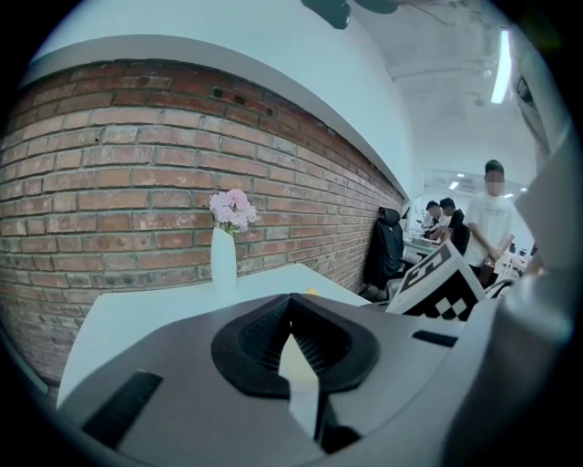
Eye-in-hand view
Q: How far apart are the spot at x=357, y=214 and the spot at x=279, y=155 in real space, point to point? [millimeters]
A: ~732mm.
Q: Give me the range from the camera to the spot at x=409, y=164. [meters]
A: ~1.578m.
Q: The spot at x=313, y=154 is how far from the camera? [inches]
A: ~22.3in.
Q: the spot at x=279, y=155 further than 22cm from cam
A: Yes.
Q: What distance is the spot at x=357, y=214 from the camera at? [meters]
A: ~0.945m.
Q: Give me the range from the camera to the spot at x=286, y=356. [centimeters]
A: ~23.7cm.
